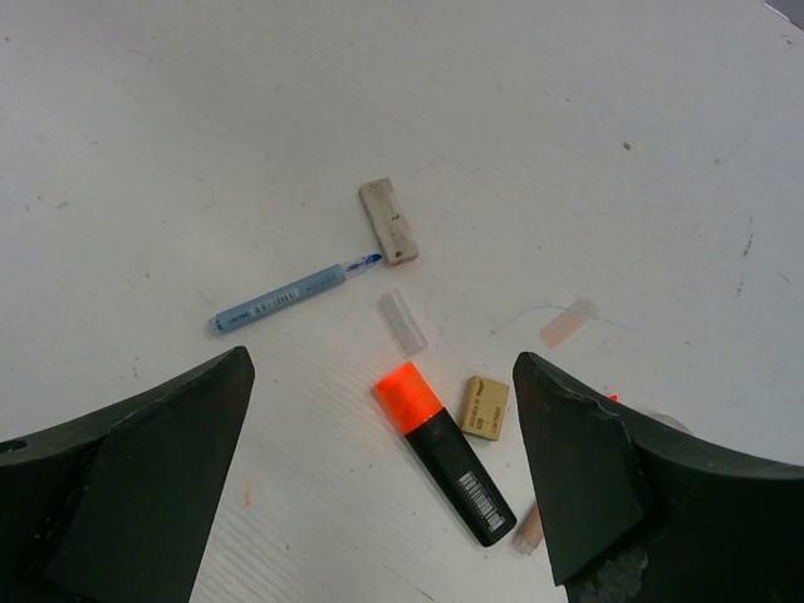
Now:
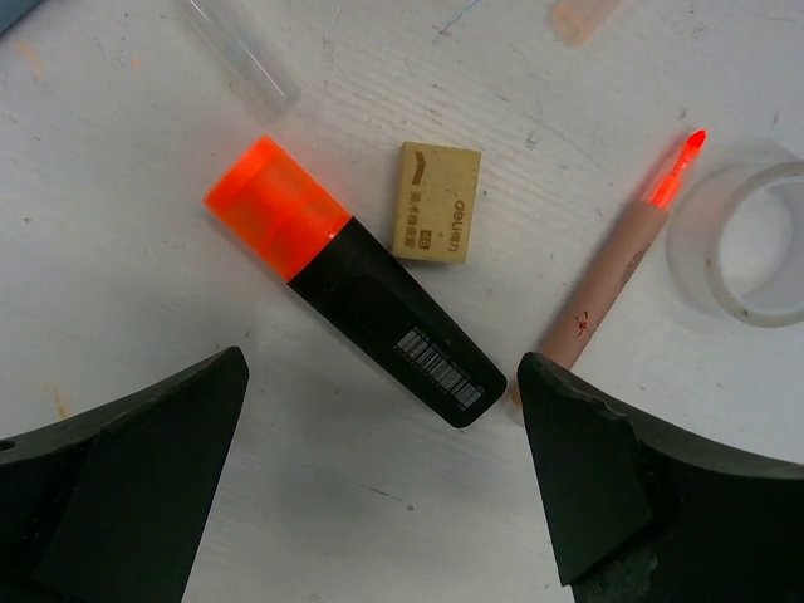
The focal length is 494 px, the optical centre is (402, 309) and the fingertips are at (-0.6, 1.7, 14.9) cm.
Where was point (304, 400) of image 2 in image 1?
[393, 515]
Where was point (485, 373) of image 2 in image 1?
[505, 510]
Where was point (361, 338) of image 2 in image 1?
[438, 473]
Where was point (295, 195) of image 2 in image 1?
[418, 391]
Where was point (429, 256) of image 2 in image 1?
[480, 433]
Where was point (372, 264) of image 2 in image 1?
[450, 432]
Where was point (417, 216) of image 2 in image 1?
[477, 411]
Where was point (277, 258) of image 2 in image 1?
[402, 421]
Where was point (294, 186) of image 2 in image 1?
[418, 387]
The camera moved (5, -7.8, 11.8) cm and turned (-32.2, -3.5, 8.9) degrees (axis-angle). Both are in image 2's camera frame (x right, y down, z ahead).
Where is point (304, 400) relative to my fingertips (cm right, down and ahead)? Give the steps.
Same point in image 1: (393, 515)
Lens distortion: small
Without the rotation = (393, 515) rotated by (32.2, 3.5, -8.9) degrees = (432, 223)
Disparity in y = 223 - 400 = -177 px
Pixels from centre = 223 - 309 = -86 px
Depth = (focal length * move down - pixels from centre * move ahead) / disparity = (494 * (-7.8) - (-86) * 11.8) / (-177) = (-3853.2 - (-1014.8)) / (-177) = -2838.4 / (-177) = 16.0 cm
Right of the camera = (x - centre x) * depth / focal length = (304 - 402) * 16.0 / 494 = -3.2 cm
Down from the camera = (y - centre y) * depth / focal length = (400 - 309) * 16.0 / 494 = 2.9 cm
From the fingertips = (right, down, depth) - fingertips = (-3.2, 2.9, 16.0) - (-0.6, 1.7, 14.9) = (-2.6, 1.2, 1.1) cm
Between the fingers? maybe
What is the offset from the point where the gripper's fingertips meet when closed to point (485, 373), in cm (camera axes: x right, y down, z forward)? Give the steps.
Same point in image 1: (505, 510)
Lens distortion: small
Without the rotation = (505, 510) rotated by (32.2, 3.5, -8.9) degrees = (539, 203)
Disparity in y = 203 - 373 = -170 px
Pixels from centre = 203 - 309 = -106 px
Depth = (focal length * move down - pixels from centre * move ahead) / disparity = (494 * (-7.8) - (-106) * 11.8) / (-170) = (-3853.2 - (-1250.8)) / (-170) = -2602.4 / (-170) = 15.3 cm
Right of the camera = (x - centre x) * depth / focal length = (485 - 402) * 15.3 / 494 = 2.6 cm
Down from the camera = (y - centre y) * depth / focal length = (373 - 309) * 15.3 / 494 = 2.0 cm
From the fingertips = (right, down, depth) - fingertips = (2.6, 2.0, 15.3) - (-0.6, 1.7, 14.9) = (3.2, 0.3, 0.4) cm
Between the fingers? maybe
